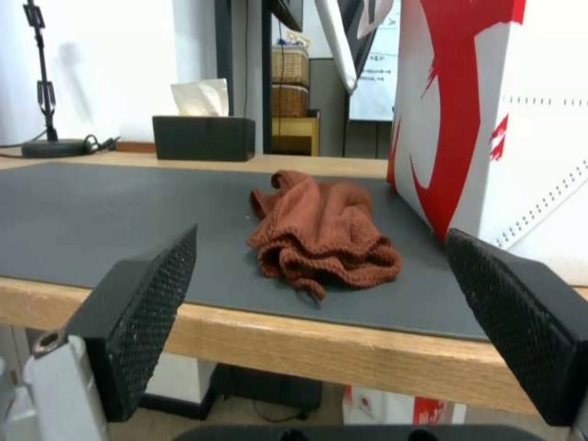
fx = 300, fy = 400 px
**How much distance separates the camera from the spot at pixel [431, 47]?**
~28.1 cm

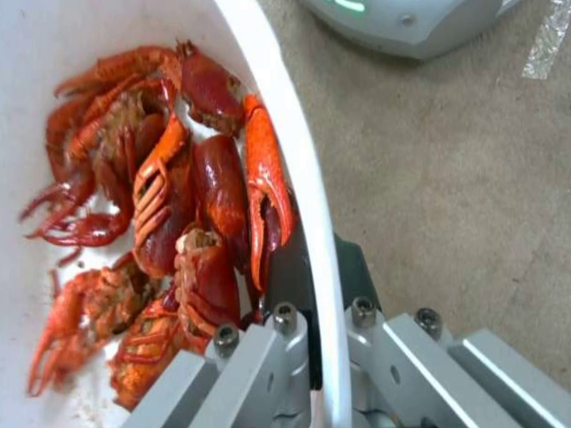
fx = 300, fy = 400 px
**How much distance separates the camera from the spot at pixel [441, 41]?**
~59.1 cm

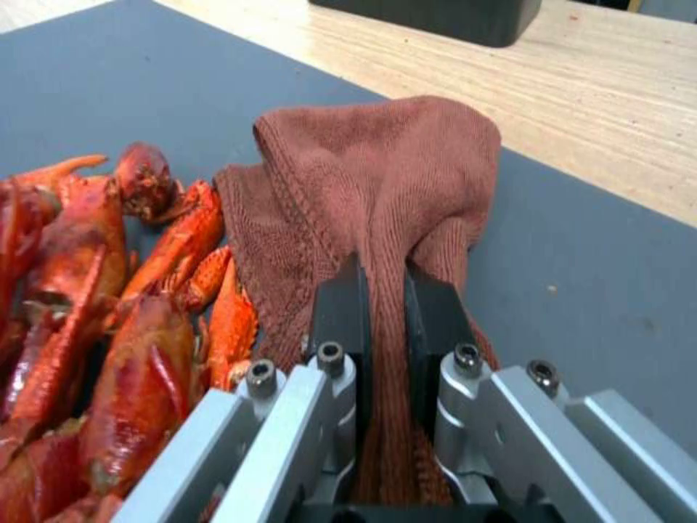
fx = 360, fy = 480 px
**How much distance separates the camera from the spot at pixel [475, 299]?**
~14.7 cm

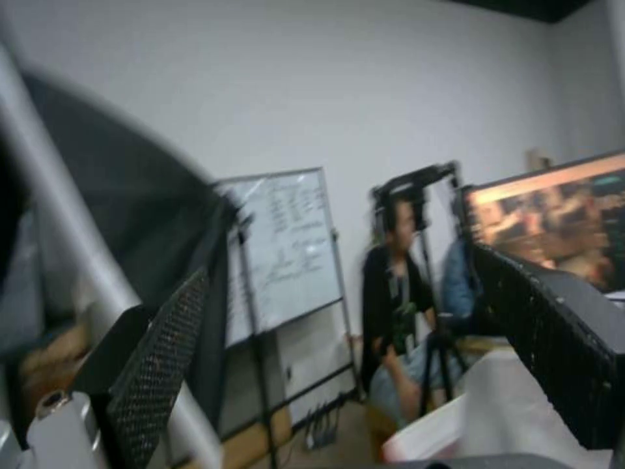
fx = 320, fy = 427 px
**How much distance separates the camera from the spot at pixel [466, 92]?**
~332.7 cm

